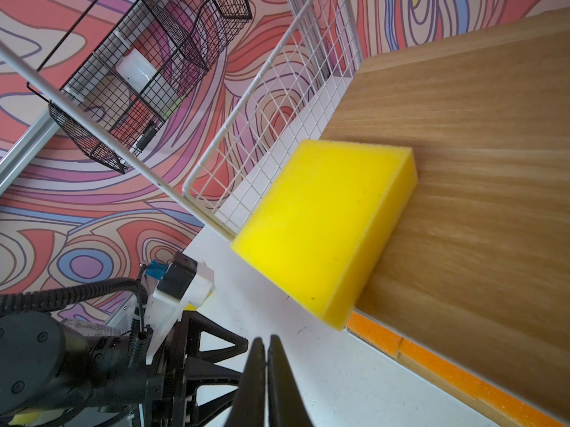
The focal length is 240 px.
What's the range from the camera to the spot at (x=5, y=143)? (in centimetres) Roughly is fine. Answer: 39 centimetres
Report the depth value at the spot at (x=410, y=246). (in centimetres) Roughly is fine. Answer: 12 centimetres
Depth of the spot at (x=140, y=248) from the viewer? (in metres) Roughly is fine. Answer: 0.63 metres
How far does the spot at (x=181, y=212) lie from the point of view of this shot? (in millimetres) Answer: 652 millimetres
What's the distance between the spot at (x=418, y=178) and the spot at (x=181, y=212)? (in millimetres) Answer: 632 millimetres
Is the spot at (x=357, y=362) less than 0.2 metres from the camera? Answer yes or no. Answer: no
